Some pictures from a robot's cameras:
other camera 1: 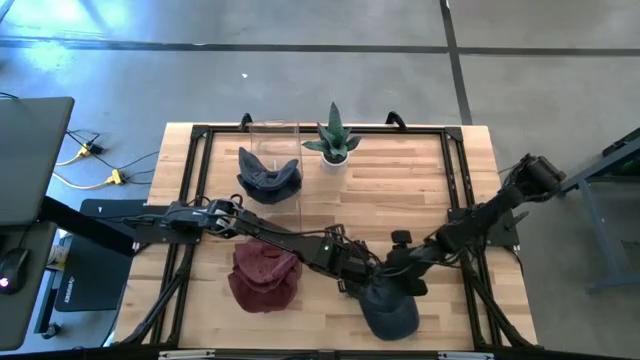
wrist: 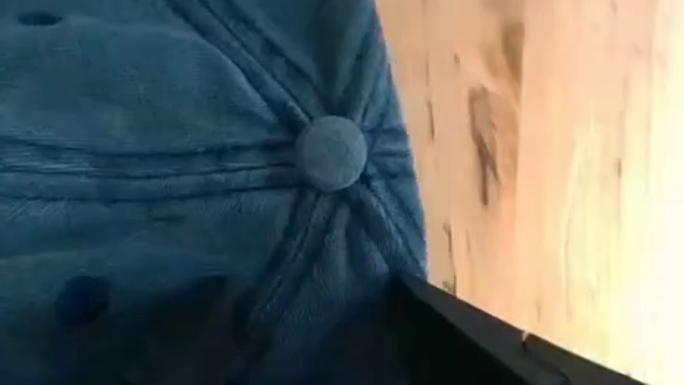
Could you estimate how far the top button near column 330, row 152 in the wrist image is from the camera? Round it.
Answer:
11 cm
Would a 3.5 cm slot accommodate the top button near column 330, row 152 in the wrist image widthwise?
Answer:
yes
